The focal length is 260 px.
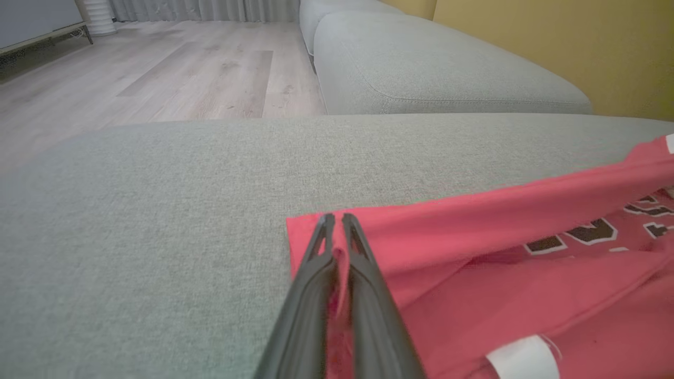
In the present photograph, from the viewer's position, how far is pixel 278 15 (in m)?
2.869

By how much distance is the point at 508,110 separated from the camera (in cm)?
51.6

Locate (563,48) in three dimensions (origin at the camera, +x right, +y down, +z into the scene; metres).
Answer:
(0.614, -0.416, 0.664)

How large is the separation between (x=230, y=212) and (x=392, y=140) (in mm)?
169

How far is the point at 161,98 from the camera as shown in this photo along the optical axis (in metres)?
1.208

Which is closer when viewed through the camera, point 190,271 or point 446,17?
point 190,271

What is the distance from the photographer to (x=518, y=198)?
6.31 inches

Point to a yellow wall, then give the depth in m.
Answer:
(552, 42), 0.696 m

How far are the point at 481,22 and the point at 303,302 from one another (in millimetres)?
1290

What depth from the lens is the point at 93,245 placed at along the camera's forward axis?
0.154 meters

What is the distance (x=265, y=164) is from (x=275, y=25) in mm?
3176

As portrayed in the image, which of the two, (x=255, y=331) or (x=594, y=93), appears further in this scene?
(x=594, y=93)

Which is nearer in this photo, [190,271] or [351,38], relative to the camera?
[190,271]

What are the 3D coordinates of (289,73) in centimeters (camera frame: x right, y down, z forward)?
(-28.8, -77.5, 155.9)

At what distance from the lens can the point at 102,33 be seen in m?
2.113

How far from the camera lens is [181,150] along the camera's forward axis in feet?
0.791

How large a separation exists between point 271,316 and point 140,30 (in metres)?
3.284

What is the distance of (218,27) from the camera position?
2.547 m
